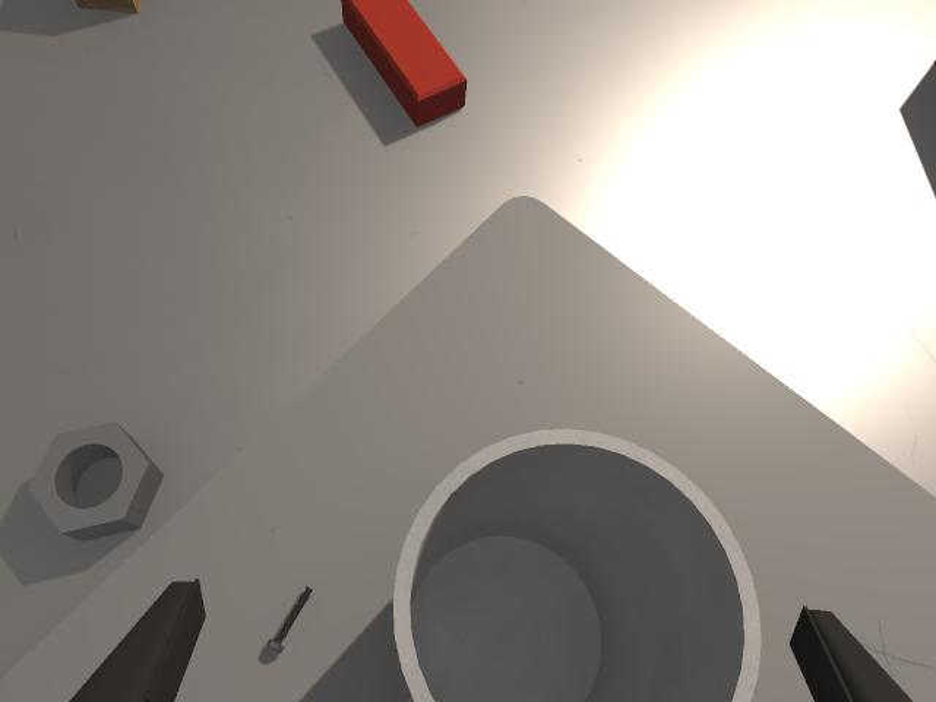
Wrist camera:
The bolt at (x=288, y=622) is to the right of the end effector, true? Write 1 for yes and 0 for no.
0

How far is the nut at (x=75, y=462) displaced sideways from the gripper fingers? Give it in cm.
13.2 cm to the left

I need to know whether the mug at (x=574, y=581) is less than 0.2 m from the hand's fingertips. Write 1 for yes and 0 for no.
1

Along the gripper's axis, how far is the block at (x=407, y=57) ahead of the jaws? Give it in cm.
~22.7 cm

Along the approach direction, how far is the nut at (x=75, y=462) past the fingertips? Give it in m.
~0.093 m

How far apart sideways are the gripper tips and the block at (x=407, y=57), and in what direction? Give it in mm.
31 mm to the left

